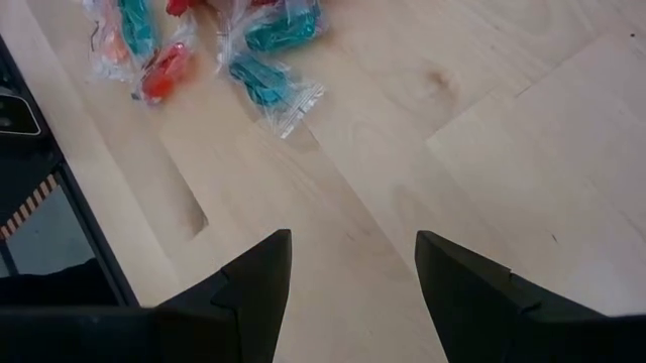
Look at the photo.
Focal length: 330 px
### Hey, how wide's the teal sweet @ column 265, row 81 (centimetres)?
2 cm

